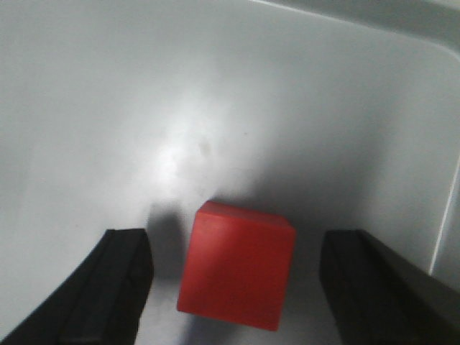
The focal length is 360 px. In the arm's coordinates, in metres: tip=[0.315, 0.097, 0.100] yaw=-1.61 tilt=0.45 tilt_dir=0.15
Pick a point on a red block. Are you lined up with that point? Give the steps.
Red block: at (240, 248)
Spot straight below the gripper: (230, 247)
Error right in the picture: about 0.003 m
Error up in the picture: about 0.000 m
Picture right, in the arm's axes = (cos(yaw), sin(yaw)) = (cos(-1.61), sin(-1.61)) = (-0.039, -0.999)
Picture up, in the arm's axes = (-sin(yaw), cos(yaw)) = (0.999, -0.039)
Move = error right * picture right + error up * picture up = 0.003 * (-0.039, -0.999) + 0.000 * (0.999, -0.039) = (0.000, -0.003) m
Goal = tip + move = (0.315, 0.097) + (0.000, -0.003) = (0.315, 0.094) m
Distance to move = sqrt(0.000^2 + (-0.003)^2) = 0.003 m
Lined up (within 0.02 m)? 0.003 < 0.02, so yes
